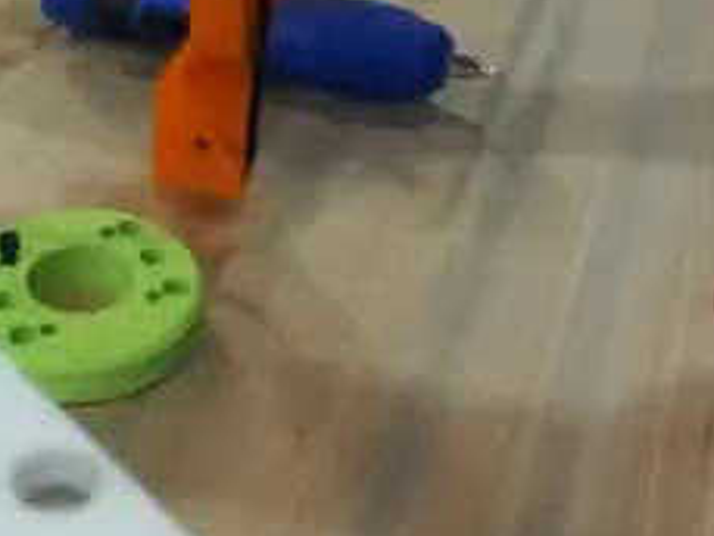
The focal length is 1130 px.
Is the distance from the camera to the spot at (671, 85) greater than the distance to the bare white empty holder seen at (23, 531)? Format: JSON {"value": true}
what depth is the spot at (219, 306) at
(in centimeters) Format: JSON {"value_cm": 42.6}
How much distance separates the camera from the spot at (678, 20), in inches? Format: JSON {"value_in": 26.1}
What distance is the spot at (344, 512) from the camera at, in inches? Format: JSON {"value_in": 14.3}
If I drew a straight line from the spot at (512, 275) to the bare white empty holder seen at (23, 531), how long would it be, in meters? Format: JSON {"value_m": 0.373}
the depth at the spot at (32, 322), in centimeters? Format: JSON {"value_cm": 37.7}
